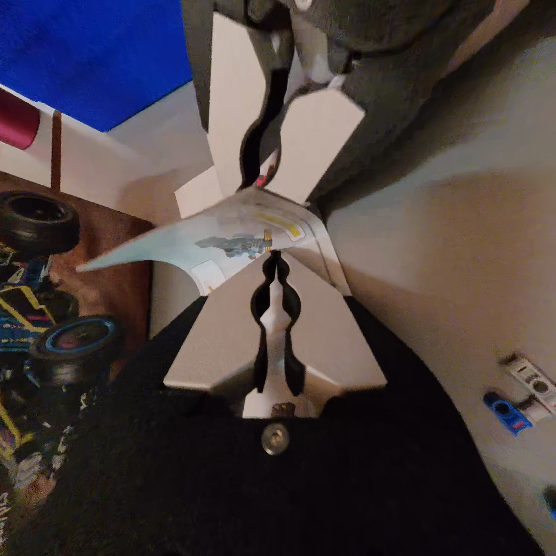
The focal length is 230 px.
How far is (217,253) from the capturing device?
15.0 centimetres

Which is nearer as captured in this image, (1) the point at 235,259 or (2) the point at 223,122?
(2) the point at 223,122

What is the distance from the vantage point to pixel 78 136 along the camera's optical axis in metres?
0.264

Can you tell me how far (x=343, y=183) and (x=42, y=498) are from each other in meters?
0.247

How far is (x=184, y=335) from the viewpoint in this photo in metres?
0.079

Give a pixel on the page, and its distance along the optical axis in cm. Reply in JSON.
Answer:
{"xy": [243, 217], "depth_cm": 12.0}

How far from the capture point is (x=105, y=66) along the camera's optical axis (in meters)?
0.178

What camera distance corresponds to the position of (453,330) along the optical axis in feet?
0.374

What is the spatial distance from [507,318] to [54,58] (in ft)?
1.057

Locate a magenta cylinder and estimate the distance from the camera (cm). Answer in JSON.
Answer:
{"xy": [15, 126], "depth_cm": 28.8}

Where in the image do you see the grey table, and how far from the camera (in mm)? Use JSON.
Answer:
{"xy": [451, 240], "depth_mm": 118}

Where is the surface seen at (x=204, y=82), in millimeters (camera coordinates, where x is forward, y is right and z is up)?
(95, -30, 79)

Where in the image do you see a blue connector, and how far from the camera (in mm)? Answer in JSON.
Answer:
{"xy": [505, 415], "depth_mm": 99}

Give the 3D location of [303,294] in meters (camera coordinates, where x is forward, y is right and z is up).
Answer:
(0.099, 0.011, -0.007)

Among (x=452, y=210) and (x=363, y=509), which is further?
(x=452, y=210)

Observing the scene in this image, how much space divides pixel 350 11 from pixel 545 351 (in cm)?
14.6

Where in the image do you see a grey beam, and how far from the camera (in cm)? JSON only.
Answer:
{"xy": [532, 382], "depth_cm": 9.6}

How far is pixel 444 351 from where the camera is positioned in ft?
0.376

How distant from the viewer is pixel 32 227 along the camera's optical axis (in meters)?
0.127

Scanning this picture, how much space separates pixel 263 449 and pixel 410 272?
11.2 cm

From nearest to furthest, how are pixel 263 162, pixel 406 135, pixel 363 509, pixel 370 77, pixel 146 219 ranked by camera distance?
pixel 363 509 < pixel 370 77 < pixel 406 135 < pixel 263 162 < pixel 146 219

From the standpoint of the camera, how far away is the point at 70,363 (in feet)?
0.464
